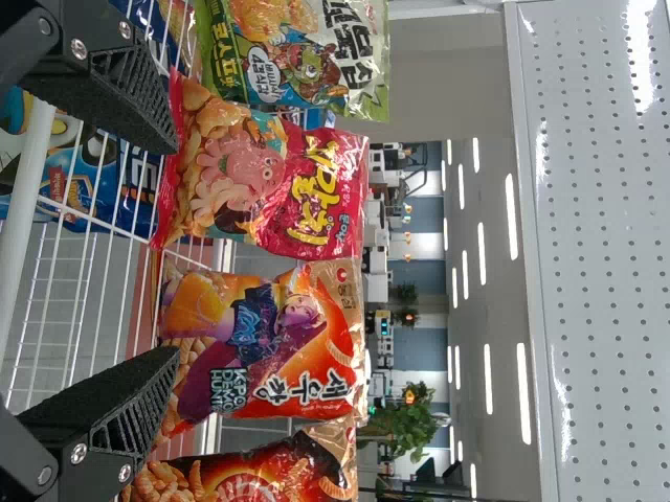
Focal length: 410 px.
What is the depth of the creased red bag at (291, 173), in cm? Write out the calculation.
Physical size ≈ 19.4 cm
Endpoints: (167, 159), (366, 182)
Size in pixels = sqrt((366 - 167)^2 + (182 - 159)^2) = 200 px
Distance from the camera = focal length * physical size / size in pixels = 410 * 19.4 / 200 = 39.8 cm
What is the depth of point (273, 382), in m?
0.356
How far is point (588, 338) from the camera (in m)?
0.408
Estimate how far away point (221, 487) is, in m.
0.333
